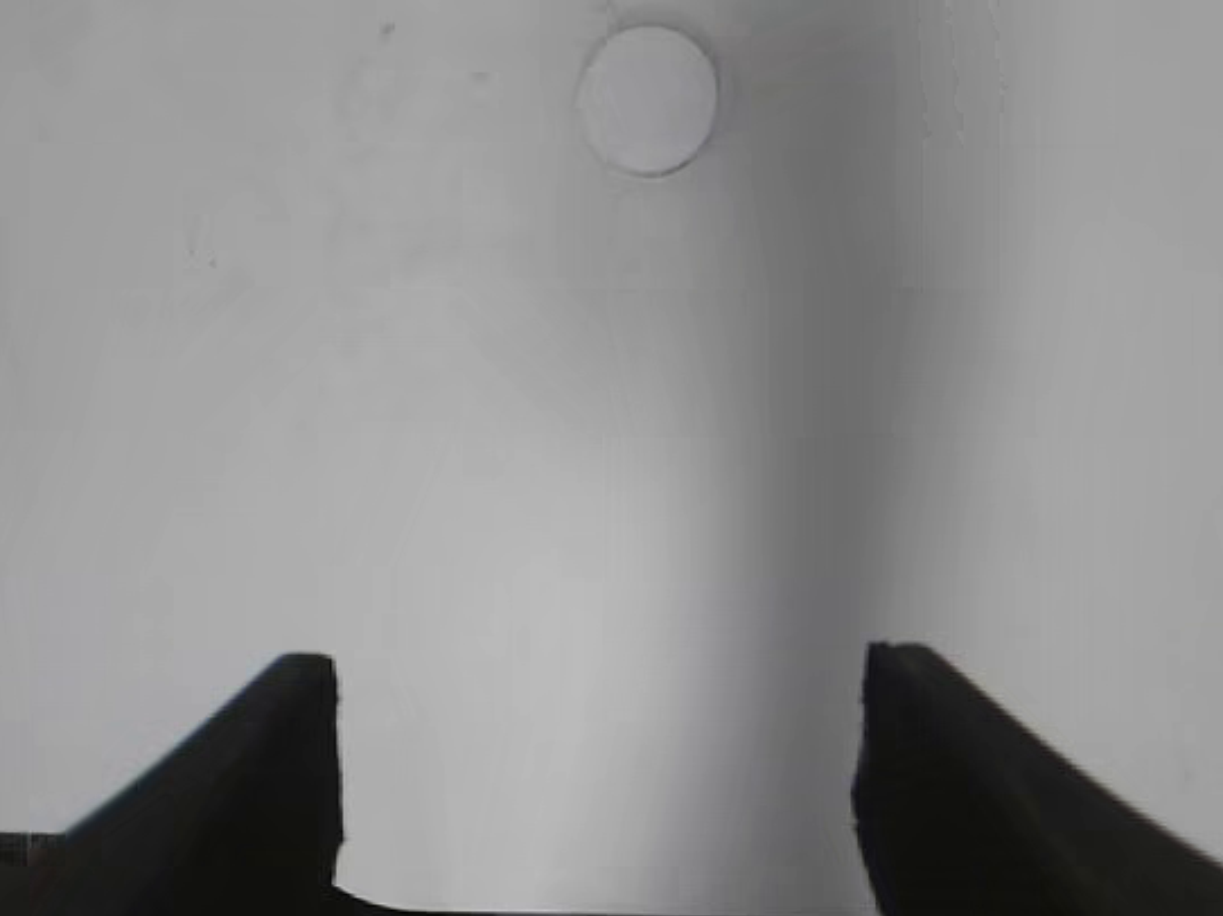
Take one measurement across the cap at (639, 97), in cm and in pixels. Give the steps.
Actual size ~ 4.0 cm
Edges: (581, 83), (717, 117)
Size in the image = sqrt((717 - 581)**2 + (117 - 83)**2) = 140 px
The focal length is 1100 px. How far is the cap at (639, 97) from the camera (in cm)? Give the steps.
Depth = focal length * actual size / size in the image = 1100 * 4.0 / 140 = 31.4 cm
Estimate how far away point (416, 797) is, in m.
0.358
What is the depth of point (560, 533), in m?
0.340
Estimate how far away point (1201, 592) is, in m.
0.331
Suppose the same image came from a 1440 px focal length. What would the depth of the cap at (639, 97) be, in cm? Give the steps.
Depth = focal length * actual size / size in the image = 1440 * 4.0 / 140 = 41.1 cm
